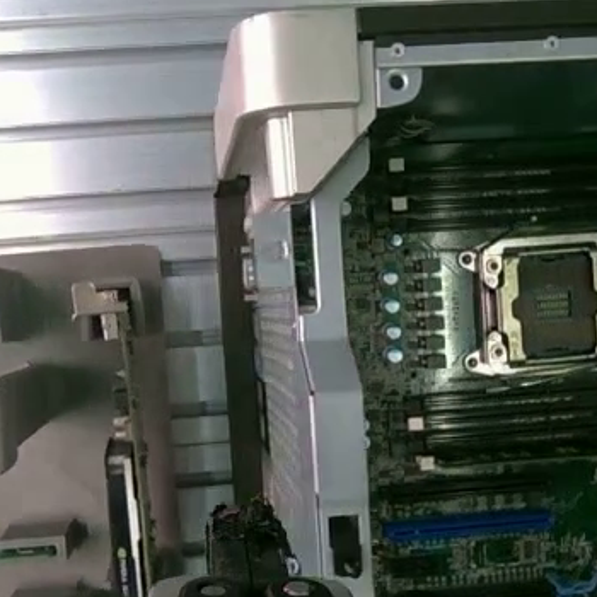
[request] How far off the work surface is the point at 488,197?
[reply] Approx. 16 millimeters
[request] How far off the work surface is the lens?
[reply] Approx. 374 millimeters
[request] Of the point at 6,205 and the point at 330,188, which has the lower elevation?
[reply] The point at 6,205
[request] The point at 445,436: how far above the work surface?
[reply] Approx. 17 millimeters
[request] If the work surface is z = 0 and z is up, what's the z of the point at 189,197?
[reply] Approx. 0 millimeters
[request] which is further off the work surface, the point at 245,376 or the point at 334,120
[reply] The point at 334,120
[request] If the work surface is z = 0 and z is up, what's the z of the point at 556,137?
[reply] Approx. 18 millimeters
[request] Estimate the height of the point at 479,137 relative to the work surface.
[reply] Approx. 18 millimeters
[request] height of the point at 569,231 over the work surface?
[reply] Approx. 15 millimeters
